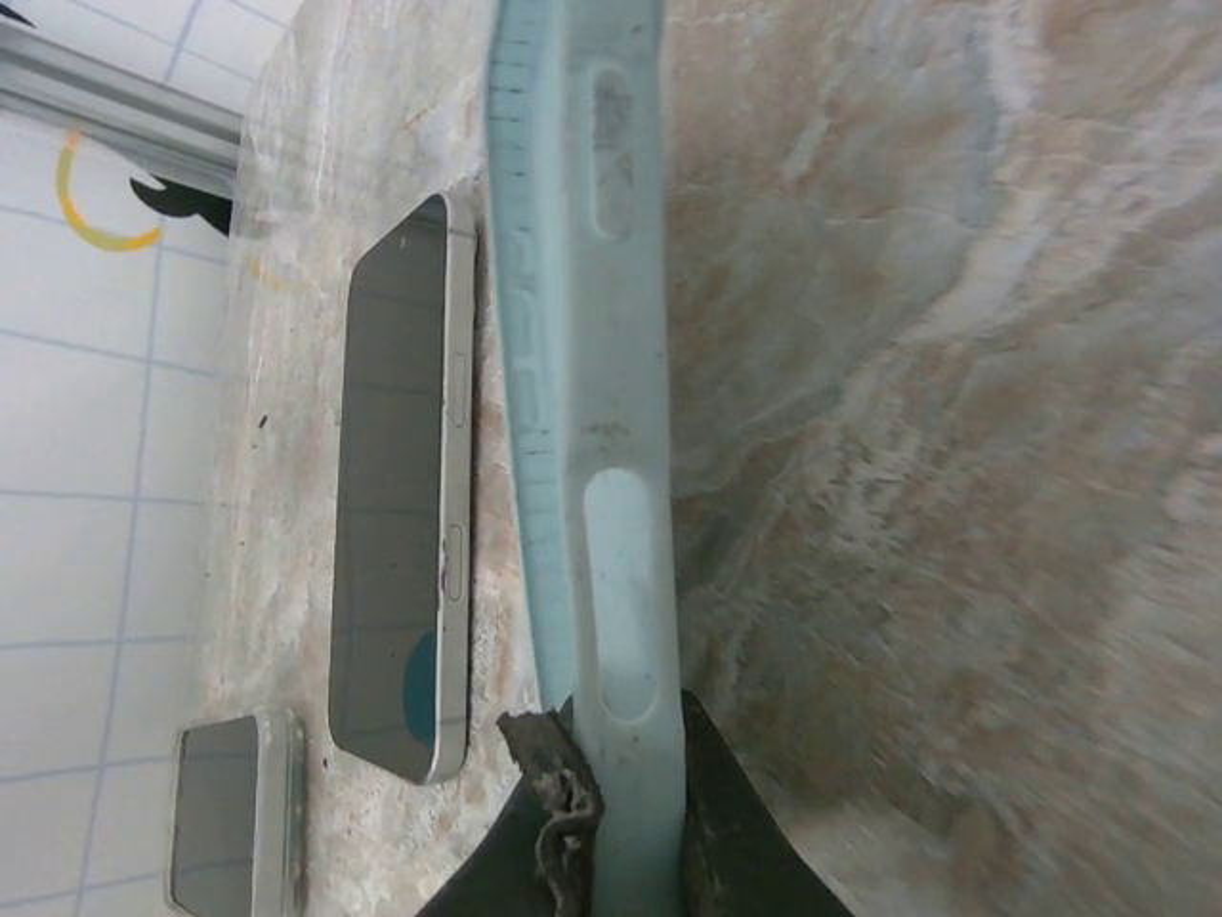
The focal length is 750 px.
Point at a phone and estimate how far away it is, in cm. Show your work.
Pixel: (401, 610)
Endpoints: (396, 774), (408, 218)
Size in the image = sqrt((408 - 396)^2 + (774 - 218)^2) = 556 px
True size: about 14.5 cm
Distance from the camera = focal length * true size / size in the image = 750 * 14.5 / 556 = 19.6 cm
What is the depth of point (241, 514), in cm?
34.3
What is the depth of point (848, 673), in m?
0.10
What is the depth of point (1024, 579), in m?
0.09
